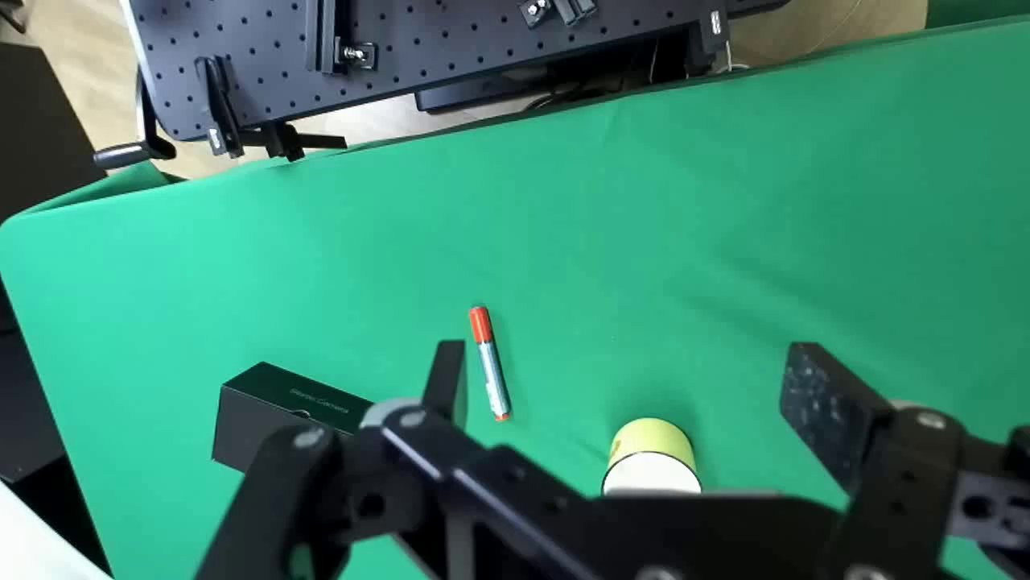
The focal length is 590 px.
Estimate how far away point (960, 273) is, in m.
0.537
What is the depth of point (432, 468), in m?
0.099
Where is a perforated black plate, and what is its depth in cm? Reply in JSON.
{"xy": [445, 39], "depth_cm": 57.6}
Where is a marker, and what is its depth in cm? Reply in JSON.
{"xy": [477, 315], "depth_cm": 63.9}
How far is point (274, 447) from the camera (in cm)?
10.4
